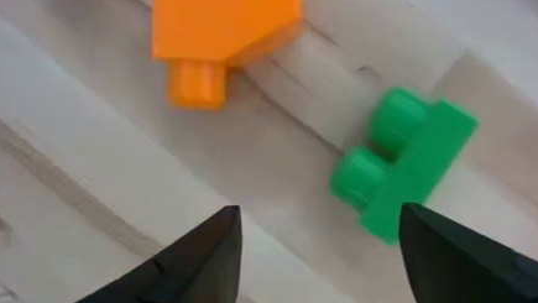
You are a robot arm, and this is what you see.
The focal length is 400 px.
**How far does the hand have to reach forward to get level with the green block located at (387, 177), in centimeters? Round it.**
6 cm

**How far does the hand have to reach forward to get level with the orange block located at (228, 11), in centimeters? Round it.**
8 cm

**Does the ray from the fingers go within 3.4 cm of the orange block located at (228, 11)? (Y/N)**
N

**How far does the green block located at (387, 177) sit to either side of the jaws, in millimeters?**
right: 31 mm

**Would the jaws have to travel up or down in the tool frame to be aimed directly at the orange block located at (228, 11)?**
up

